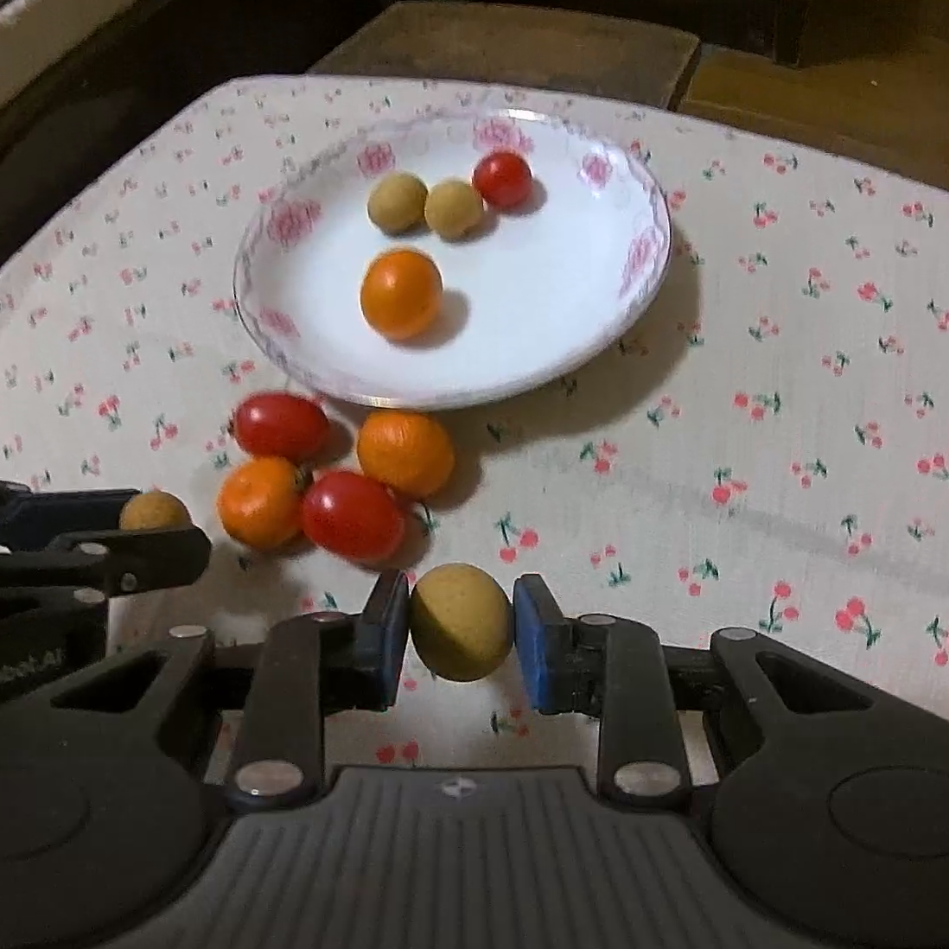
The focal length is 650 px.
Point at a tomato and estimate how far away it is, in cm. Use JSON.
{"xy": [353, 518], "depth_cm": 20.7}
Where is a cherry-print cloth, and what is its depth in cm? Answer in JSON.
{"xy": [823, 448], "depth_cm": 21.6}
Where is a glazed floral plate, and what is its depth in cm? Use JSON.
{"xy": [554, 280], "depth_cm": 26.9}
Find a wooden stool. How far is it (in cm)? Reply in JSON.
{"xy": [582, 54], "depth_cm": 40.0}
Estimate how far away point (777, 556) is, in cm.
19.9
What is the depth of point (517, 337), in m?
0.255
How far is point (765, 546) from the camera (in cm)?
20.2
